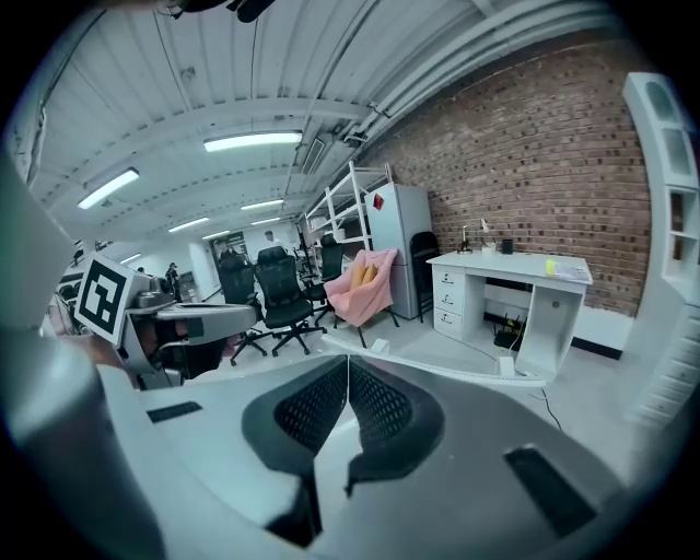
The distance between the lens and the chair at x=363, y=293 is 4.9 feet.
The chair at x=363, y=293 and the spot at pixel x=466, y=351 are 3.5 feet apart.
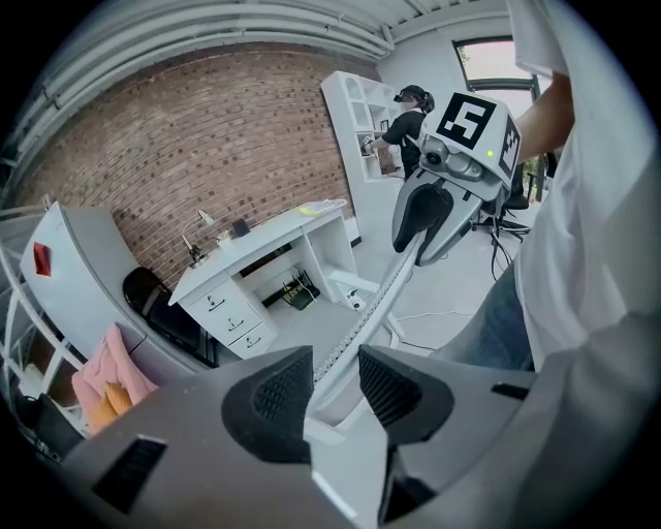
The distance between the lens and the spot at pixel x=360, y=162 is 4.5 feet.
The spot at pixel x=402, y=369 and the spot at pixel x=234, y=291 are 3.1 feet apart.
